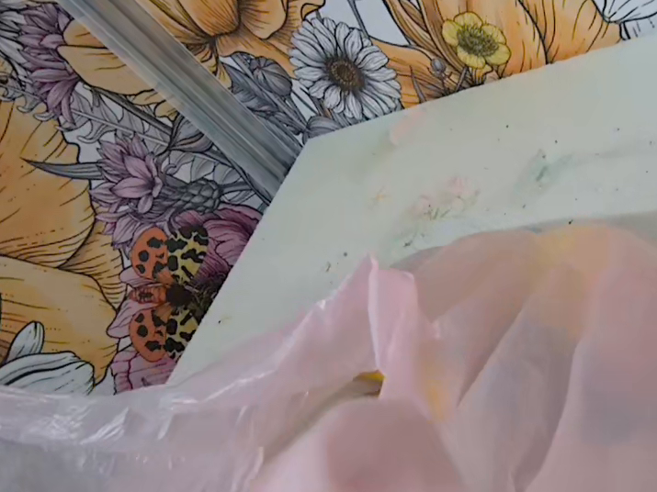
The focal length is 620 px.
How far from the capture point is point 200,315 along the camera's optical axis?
80.4 cm

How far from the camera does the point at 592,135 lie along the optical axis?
0.439 m

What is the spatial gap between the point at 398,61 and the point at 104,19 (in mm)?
318

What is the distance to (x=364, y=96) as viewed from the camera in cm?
71.5

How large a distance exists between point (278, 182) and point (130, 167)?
0.558ft

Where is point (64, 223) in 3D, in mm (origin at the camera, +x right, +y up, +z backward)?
(-245, 17, -736)

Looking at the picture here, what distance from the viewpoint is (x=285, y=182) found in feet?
2.609

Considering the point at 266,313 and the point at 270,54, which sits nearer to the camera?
the point at 266,313

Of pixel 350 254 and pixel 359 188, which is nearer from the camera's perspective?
pixel 350 254

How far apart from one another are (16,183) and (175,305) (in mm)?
180

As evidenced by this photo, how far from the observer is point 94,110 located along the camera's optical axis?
767 millimetres

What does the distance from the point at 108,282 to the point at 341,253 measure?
27.5cm

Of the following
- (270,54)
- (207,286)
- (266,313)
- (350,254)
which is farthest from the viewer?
(207,286)

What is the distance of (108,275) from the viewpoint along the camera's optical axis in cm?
75.1

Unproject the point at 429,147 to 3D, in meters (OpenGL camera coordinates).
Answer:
(0.098, 0.087, -0.602)

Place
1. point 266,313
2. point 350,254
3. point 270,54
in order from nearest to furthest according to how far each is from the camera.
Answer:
point 350,254 → point 266,313 → point 270,54

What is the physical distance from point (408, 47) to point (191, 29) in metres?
0.261

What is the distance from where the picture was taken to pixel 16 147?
720 mm

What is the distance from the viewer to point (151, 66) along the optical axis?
79.8cm

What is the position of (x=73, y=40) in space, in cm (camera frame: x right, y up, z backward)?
(-23.9, 19.2, -76.4)

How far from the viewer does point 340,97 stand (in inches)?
28.94

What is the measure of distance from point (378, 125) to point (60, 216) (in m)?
0.324

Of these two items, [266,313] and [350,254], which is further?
[266,313]
